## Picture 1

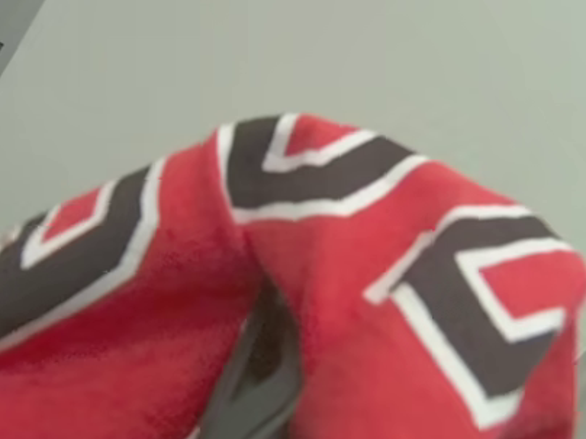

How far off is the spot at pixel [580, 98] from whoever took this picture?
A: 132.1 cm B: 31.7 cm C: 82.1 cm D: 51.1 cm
C
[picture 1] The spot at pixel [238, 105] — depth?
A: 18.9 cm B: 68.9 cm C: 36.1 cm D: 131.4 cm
B
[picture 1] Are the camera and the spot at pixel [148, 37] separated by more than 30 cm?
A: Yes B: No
A
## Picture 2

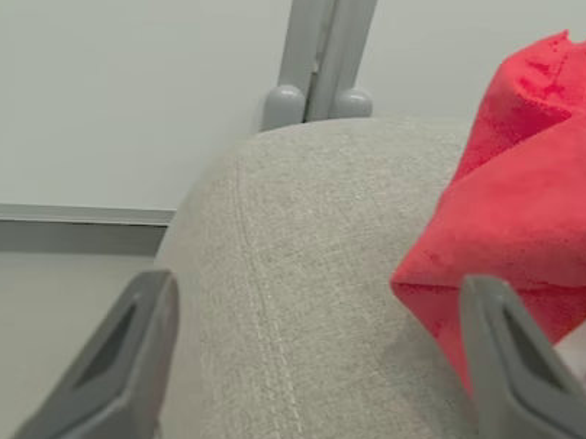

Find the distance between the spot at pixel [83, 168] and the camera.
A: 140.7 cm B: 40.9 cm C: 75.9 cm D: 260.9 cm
C
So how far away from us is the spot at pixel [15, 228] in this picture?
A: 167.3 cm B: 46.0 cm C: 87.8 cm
C
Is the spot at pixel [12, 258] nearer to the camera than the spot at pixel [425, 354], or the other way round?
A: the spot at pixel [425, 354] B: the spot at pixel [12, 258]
A
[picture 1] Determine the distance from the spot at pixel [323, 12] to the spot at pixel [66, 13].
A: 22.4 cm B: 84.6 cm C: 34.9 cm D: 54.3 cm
A
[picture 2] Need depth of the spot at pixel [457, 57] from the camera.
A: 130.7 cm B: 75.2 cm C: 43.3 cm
B
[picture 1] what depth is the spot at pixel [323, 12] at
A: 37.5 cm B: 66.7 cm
B
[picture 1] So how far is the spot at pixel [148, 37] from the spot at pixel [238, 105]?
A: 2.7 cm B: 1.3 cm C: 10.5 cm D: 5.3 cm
C
